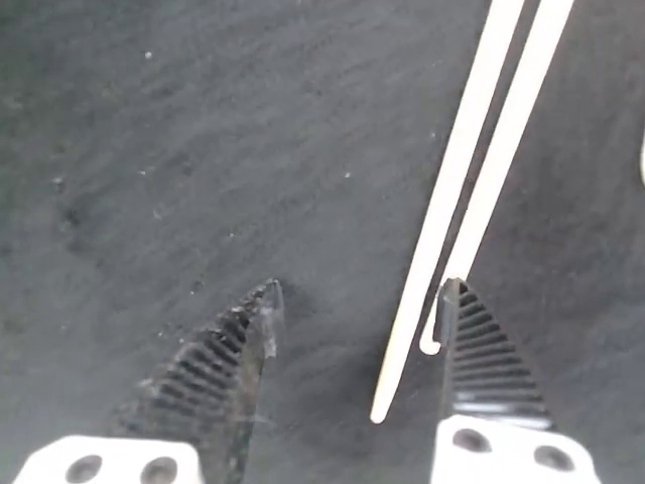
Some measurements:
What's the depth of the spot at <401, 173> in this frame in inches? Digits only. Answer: 4.5
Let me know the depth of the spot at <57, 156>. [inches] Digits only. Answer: 4.2
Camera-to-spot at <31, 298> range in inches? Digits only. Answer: 4.7
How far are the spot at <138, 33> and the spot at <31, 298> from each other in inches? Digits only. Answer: 2.9
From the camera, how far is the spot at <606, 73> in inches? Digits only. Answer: 4.2
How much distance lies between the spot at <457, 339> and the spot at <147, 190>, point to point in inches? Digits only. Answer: 3.1
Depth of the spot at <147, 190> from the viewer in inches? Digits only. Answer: 4.4
